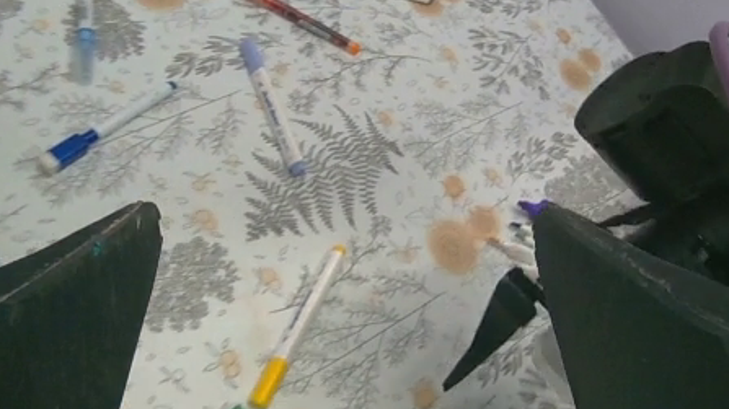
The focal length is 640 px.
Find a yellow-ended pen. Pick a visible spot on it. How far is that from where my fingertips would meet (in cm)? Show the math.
Where the fingertips would meet: at (346, 220), depth ~ 14.9 cm
Yellow-ended pen: at (269, 382), depth ~ 38.7 cm
Forward = object depth - fingertip depth = 38.7 - 14.9 = 23.8 cm
Right of the fingertips ~ -4.9 cm
Down from the fingertips ~ 12.7 cm
Distance = sqrt(forward**2 + right**2 + down**2) = sqrt(23.8**2 + (-4.9)**2 + 12.7**2) = 27.4 cm
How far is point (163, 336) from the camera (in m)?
0.387
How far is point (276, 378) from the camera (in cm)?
39.0
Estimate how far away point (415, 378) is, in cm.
43.5
